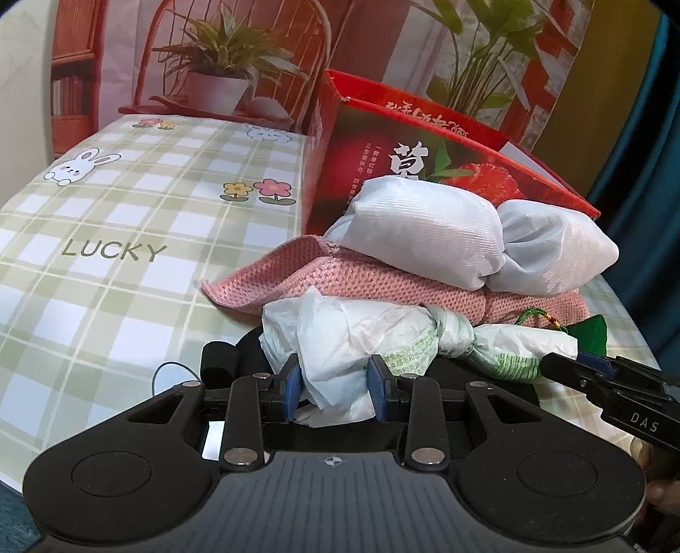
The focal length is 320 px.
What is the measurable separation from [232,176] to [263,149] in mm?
102

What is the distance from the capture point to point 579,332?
0.237 m

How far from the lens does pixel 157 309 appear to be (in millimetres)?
178

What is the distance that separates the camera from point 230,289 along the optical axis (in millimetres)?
201

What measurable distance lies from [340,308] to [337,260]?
0.148ft

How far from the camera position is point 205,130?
0.405 m

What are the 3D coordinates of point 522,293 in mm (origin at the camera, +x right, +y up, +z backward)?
(144, -6, -214)

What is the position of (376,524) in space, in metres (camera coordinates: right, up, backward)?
(0.007, -0.039, -0.041)

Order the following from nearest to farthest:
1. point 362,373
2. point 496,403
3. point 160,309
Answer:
point 496,403
point 362,373
point 160,309

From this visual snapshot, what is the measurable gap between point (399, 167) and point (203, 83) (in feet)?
1.804

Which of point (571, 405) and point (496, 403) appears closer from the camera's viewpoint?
point (496, 403)

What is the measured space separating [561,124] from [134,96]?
39.25 inches

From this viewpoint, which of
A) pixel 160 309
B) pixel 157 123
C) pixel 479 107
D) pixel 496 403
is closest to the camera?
pixel 496 403

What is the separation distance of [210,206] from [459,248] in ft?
0.714

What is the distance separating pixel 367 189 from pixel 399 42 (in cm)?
49.6

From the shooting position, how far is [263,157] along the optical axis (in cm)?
37.5

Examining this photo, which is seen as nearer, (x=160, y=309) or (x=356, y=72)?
(x=160, y=309)

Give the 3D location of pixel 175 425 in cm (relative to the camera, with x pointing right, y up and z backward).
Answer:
(-3.9, -3.4, -6.4)

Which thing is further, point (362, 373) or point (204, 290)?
point (204, 290)

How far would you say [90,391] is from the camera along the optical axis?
0.124 metres

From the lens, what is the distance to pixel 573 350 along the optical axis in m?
0.172

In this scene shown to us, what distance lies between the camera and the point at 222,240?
0.241 meters

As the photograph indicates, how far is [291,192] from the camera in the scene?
1.064ft
